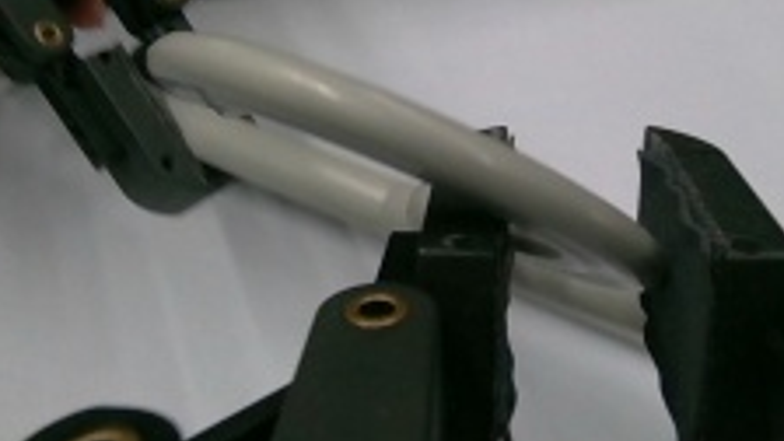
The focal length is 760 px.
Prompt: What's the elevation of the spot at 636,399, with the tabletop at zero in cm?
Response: 0 cm

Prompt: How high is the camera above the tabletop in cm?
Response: 20 cm

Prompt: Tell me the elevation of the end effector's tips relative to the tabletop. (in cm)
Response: 13 cm

